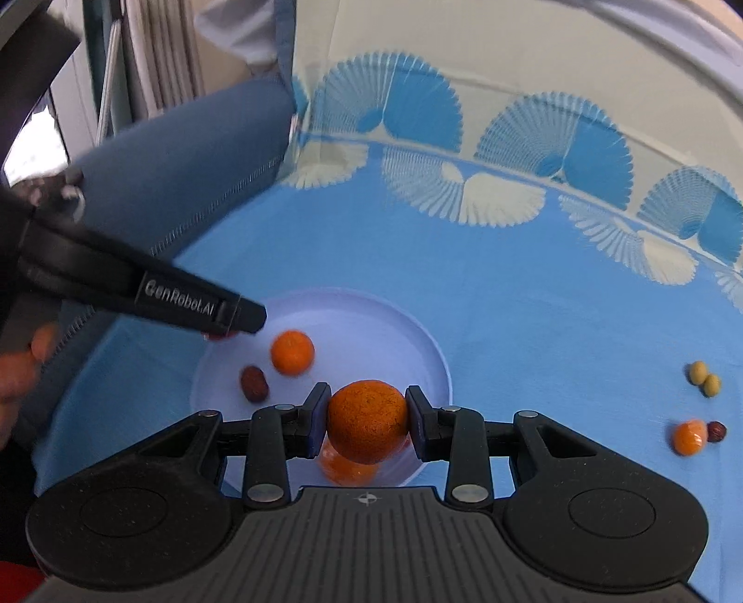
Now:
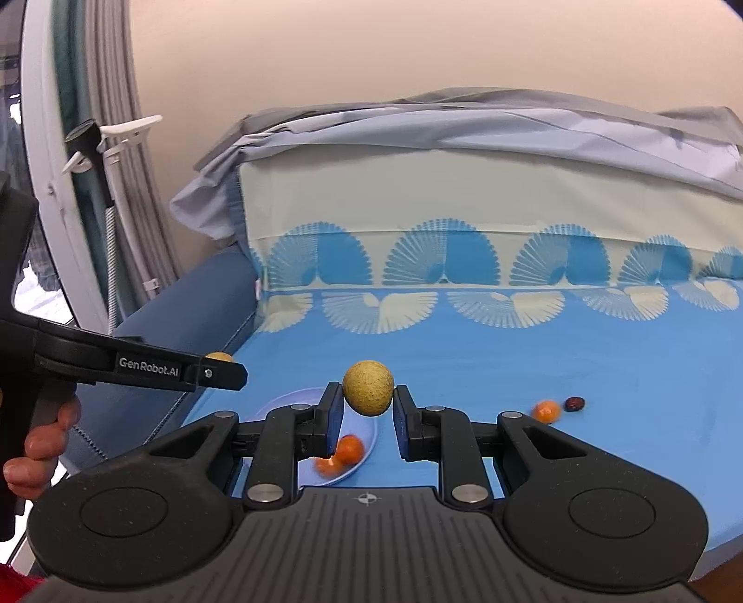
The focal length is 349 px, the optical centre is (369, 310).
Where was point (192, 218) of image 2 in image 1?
[224, 35]
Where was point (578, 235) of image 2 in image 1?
[726, 194]
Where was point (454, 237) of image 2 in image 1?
[586, 126]
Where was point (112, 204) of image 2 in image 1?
[120, 18]
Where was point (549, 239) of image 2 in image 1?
[695, 181]
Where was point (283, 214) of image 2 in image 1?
[349, 35]
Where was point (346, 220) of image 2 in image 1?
[441, 58]
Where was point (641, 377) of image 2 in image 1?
out of view
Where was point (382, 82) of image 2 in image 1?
out of view
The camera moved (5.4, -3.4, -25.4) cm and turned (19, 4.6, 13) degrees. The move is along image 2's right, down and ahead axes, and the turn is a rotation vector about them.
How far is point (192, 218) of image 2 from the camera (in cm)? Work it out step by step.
In image 1: (224, 35)
Lens distortion: too large to triangulate
Depth ≈ 84.9 cm
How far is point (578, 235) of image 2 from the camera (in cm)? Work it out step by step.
In image 1: (726, 194)
Lens distortion: too large to triangulate
Depth ≈ 70.7 cm
